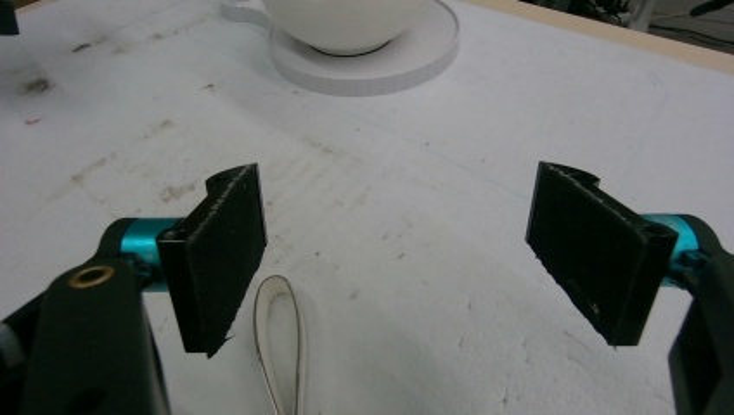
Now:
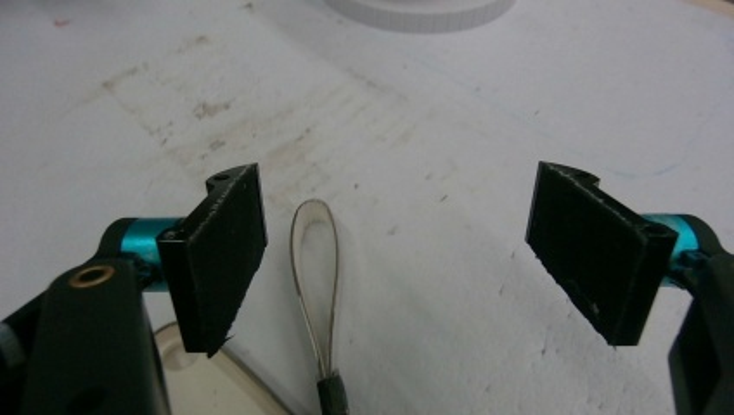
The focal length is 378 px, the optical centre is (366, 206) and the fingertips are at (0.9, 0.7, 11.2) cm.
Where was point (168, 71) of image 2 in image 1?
[135, 158]
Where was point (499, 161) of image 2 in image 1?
[451, 213]
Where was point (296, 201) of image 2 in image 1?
[261, 276]
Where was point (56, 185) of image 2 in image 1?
[27, 287]
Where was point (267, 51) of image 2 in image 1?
[228, 128]
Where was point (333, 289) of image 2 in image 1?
[297, 356]
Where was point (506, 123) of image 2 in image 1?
[455, 175]
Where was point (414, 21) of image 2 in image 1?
[364, 85]
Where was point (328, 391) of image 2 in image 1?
out of view
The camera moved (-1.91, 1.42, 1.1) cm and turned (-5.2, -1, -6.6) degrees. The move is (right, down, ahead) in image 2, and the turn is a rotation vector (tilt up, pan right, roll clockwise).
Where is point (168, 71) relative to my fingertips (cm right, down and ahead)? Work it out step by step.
Match in image 1: (135, 158)
Lens distortion: small
Corrected for the turn = (135, 158) rotated by (5.2, 1, 6.6) degrees = (149, 97)
Parallax in y = 97 - 71 = 26 px
Pixels from centre = 97 - 206 = -109 px
Depth = (focal length × move down - pixels from centre × move ahead) / parallax = (378 × 1.42 - (-109) × 1.1) / 26 = (536.76 - (-119.9)) / 26 = 656.66 / 26 = 25.3 cm
Right of the camera ≈ -13.4 cm
Down from the camera ≈ -9.2 cm
From the fingertips = (right, down, depth) - fingertips = (-13.4, -9.2, 25.3) - (0.9, 0.7, 11.2) = (-14.3, -9.9, 14.1) cm
Is that point where the fingertips would close? no
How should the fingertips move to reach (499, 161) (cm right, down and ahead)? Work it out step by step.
Match in image 1: (451, 213)
Lens distortion: small
Corrected for the turn = (451, 213) rotated by (5.2, 1, 6.6) degrees = (459, 189)
Parallax in x = 459 - 499 = -40 px
Pixels from centre = 459 - 366 = 93 px
Depth = (focal length × move right - pixels from centre × move ahead) / parallax = (378 × (-1.91) - 93 × 1.1) / (-40) = (-721.98 - 102.3) / (-40) = -824.28 / (-40) = 20.6 cm
Right of the camera = (x - centre x) × depth / focal length = (499 - 366) × 20.6 / 378 = 7.2 cm
Down from the camera = (y - centre y) × depth / focal length = (161 - 206) × 20.6 / 378 = -2.5 cm
From the fingertips = (right, down, depth) - fingertips = (7.2, -2.5, 20.6) - (0.9, 0.7, 11.2) = (6.3, -3.2, 9.4) cm
Is that point where the fingertips would close? no
